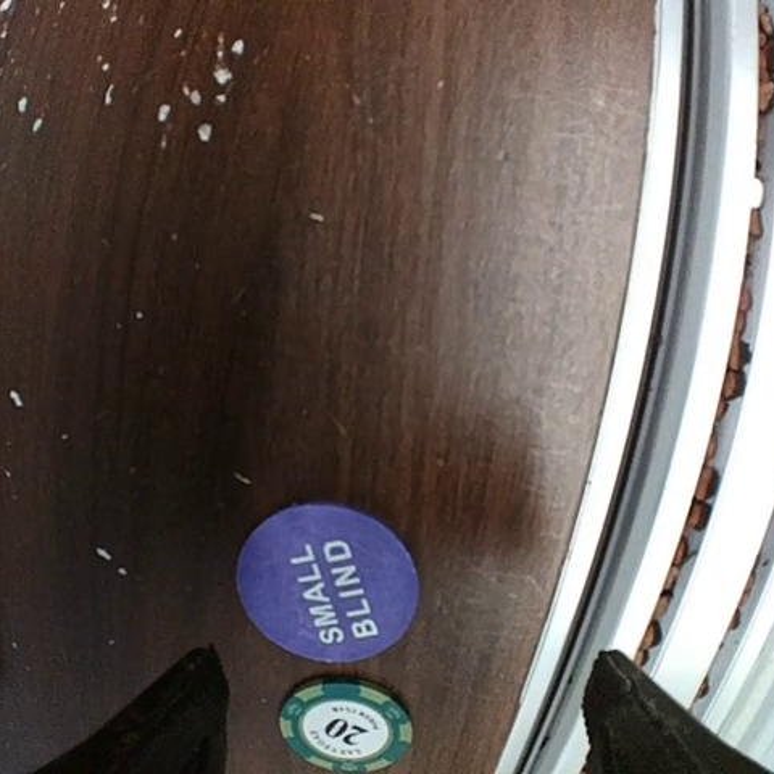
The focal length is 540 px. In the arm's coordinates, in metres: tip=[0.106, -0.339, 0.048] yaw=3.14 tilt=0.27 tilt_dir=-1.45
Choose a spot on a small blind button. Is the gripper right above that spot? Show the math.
Small blind button: pixel (328, 581)
Going straight down, the gripper lands at: (410, 591)
Gap right in the image ≈ -0.021 m
Gap up in the image ≈ 0.002 m
Image right, in the arm's axes = (cos(yaw), sin(yaw)) = (cos(3.14), sin(3.14)) = (-1.000, 0.002)
Image up, in the arm's axes = (-sin(yaw), cos(yaw)) = (-0.002, -1.000)
Move = gap right · image right + gap up · image up = -0.021 · (-1.000, 0.002) + 0.002 · (-0.002, -1.000) = (0.021, -0.002) m
Goal = tip + move = (0.106, -0.339) + (0.021, -0.002) = (0.127, -0.341) m
Distance to move = √(0.021² + (-0.002)²) = 0.021 m
Lined up (within 0.02 m)? 0.021 ≥ 0.02, so no
